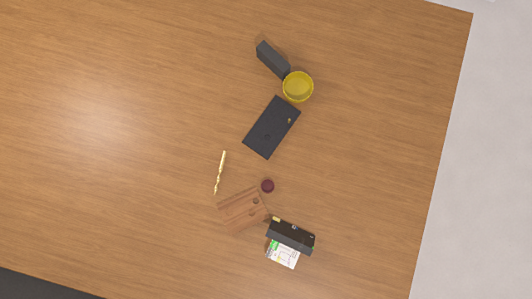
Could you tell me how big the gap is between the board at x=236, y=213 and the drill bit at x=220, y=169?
approx. 2.2 cm
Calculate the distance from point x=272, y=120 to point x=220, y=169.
approx. 17.1 cm
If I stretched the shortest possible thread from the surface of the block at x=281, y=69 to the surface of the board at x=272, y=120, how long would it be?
approx. 4.0 cm
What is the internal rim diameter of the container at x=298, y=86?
approx. 7.0 cm
